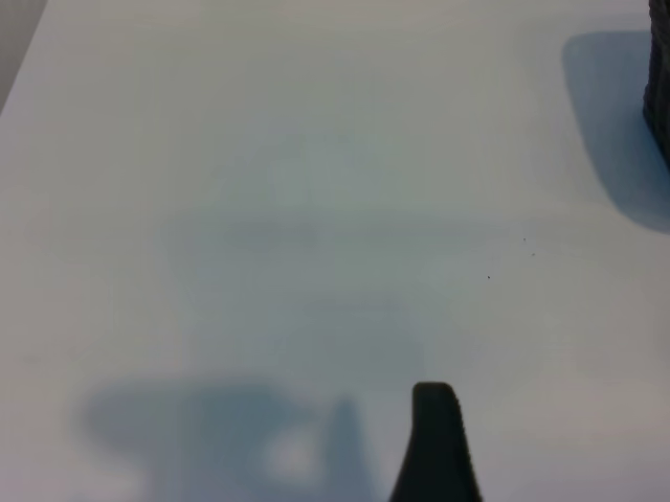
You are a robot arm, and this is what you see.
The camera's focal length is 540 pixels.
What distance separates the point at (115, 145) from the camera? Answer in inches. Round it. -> Approximately 12 in.
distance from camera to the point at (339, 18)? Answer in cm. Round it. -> It's about 37 cm away.
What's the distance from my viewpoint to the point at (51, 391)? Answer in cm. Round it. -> Around 23 cm.
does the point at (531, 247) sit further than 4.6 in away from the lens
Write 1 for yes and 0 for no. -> 1
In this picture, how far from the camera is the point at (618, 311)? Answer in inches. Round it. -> I'd say 10 in.
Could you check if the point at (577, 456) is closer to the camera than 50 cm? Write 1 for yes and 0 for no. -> 1
